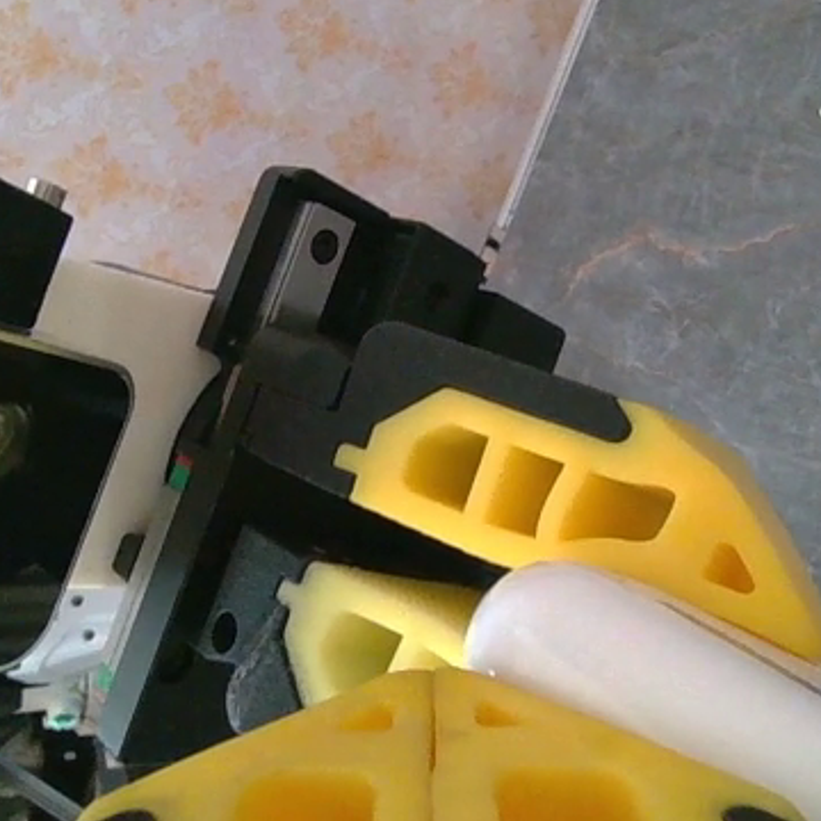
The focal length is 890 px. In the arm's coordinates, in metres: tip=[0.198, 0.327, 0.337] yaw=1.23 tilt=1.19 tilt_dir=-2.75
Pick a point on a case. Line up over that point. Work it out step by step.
Case: pixel (724, 692)
Where the gripper would land: right of the image
Gap right in the image ≈ 0.023 m (as if seen from straight overhead; perspective puts the point's pixel left of the landing spot)
Gap up in the image ≈ 0.003 m
Image right, in the arm's axes = (cos(yaw), sin(yaw)) = (cos(1.23), sin(1.23)) = (0.334, 0.942)
Image up, in the arm's axes = (-sin(yaw), cos(yaw)) = (-0.942, 0.334)
Move = gap right × image right + gap up × image up = 0.023 × (0.334, 0.942) + 0.003 × (-0.942, 0.334) = (0.005, 0.023) m
Goal = tip + move = (0.198, 0.327) + (0.005, 0.023) = (0.203, 0.350) m
Length of the move = √(0.005² + 0.023²) = 0.024 m
Lined up to begin with (within 0.02 m)? 0.024 ≥ 0.02, so no
